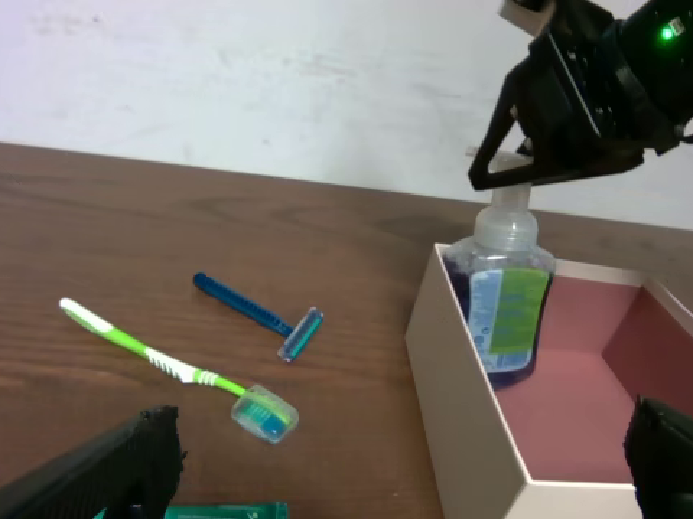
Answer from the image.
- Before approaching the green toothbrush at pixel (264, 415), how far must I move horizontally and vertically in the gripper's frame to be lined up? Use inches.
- Go 3.1 in to the left and 5.5 in down.
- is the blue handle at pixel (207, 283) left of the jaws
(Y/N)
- Y
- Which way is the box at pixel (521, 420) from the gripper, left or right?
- The box at pixel (521, 420)? right.
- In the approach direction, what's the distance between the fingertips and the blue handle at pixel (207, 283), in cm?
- The blue handle at pixel (207, 283): 26.3 cm.
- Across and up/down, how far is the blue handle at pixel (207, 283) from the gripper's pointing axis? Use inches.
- The sideways and vertical offset from the gripper's axis to the blue handle at pixel (207, 283) is 6.0 in to the left and 4.4 in down.
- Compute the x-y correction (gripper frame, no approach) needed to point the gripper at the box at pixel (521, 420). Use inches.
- Aligning the claw with the box at pixel (521, 420) in the end effector's frame takes 3.7 in to the right and 7.3 in down.
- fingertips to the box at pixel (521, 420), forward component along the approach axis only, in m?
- 0.187 m.
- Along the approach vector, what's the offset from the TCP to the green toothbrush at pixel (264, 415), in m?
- 0.145 m from the fingertips.
